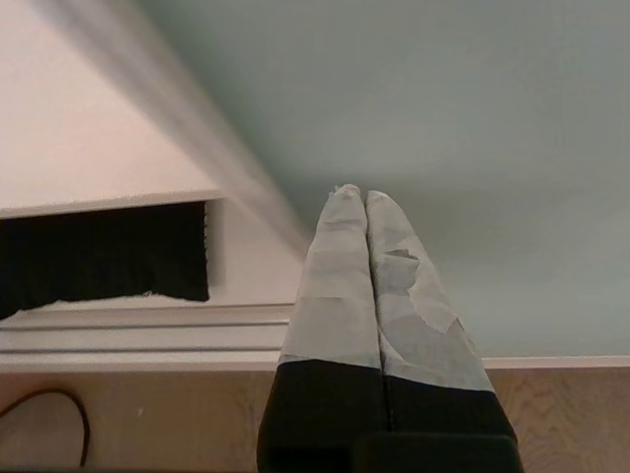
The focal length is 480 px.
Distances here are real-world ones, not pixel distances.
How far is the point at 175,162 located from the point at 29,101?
0.555 feet

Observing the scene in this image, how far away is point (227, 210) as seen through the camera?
2.864ft

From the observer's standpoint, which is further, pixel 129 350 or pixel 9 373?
pixel 9 373

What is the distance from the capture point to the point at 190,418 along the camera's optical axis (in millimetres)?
855

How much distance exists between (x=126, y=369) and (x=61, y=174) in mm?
547

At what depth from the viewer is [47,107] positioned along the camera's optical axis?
16.64 inches

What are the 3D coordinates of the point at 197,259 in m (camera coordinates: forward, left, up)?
(0.782, 0.193, -0.038)

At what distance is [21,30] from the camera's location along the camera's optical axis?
0.458 m

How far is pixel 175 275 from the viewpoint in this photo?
77.0 centimetres

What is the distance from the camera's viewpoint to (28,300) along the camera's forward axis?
818 mm

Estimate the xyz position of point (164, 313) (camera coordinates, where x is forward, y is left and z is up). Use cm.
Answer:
(85.3, 26.9, -13.7)

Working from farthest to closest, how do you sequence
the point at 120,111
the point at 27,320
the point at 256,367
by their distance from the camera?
1. the point at 27,320
2. the point at 256,367
3. the point at 120,111

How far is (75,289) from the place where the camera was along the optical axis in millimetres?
797

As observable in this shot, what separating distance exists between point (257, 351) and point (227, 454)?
195 millimetres

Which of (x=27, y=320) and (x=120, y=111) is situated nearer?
(x=120, y=111)

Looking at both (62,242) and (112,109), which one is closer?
(112,109)

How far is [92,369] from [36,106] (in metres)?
0.591

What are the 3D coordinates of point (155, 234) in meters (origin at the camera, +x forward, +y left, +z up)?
(0.791, 0.265, 0.003)

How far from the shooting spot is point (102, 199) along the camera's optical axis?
38.3cm

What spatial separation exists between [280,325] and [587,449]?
515mm

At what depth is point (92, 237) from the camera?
81.1 cm

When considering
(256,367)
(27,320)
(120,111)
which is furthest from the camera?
(27,320)

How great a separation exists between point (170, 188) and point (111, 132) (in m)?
0.083
